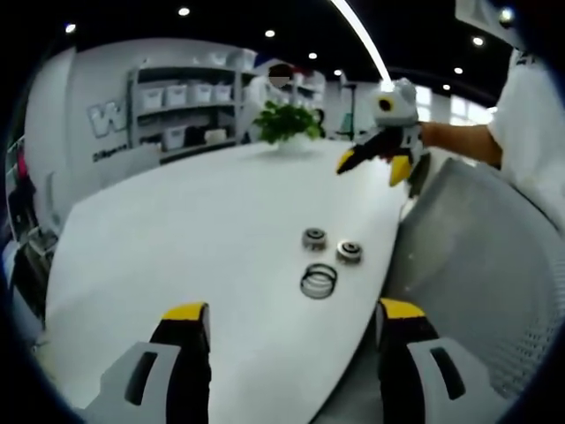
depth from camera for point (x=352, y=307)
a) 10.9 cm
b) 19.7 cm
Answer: b
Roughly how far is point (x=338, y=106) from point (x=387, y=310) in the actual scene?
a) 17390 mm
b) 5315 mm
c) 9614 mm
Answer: b
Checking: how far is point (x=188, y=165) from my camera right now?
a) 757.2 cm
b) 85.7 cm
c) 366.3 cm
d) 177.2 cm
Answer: b
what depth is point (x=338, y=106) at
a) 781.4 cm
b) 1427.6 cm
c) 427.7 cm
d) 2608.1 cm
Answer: c
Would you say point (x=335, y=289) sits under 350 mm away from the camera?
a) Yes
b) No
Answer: a
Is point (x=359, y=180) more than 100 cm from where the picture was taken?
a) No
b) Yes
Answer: a
